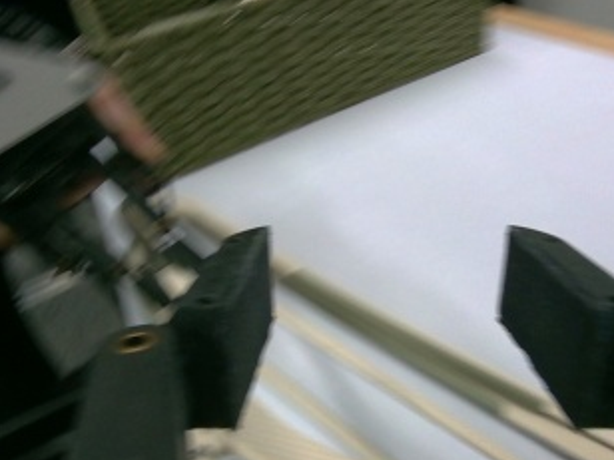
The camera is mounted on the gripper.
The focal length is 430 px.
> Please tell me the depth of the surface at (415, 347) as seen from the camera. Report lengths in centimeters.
Maybe 22.3 cm.
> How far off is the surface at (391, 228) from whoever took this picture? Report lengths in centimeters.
Close to 29.5 cm.
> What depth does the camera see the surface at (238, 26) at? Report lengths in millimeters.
About 354 mm.
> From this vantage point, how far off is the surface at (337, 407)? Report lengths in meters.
Roughly 0.211 m.
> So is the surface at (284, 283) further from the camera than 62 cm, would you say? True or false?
false
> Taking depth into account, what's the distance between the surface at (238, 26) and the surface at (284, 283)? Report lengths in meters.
roughly 0.215 m
